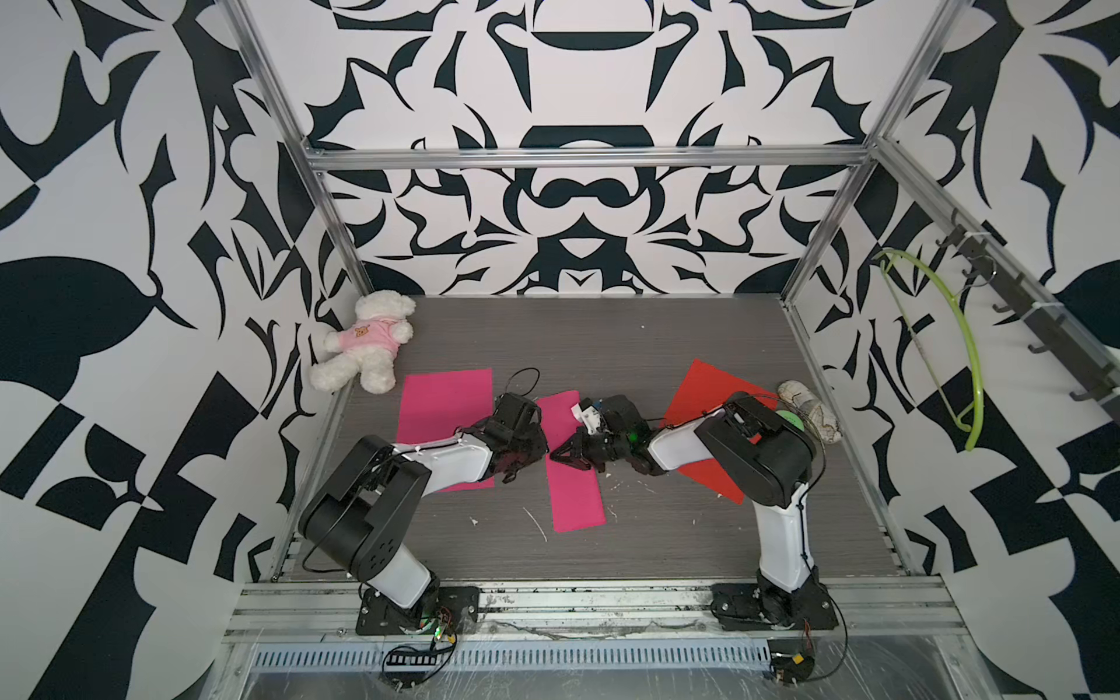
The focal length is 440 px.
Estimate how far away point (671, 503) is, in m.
0.88
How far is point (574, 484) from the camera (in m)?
0.89
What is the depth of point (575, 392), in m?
1.02
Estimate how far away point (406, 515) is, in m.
0.47
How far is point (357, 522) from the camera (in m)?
0.46
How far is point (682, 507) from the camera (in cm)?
88.2
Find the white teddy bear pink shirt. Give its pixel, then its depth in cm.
(368, 350), 101.5 cm
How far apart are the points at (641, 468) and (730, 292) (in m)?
0.72
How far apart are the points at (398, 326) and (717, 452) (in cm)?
77.5
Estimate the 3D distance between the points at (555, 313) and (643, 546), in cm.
65.9
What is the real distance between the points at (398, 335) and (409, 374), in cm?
9.9
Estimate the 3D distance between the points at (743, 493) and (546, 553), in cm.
41.5
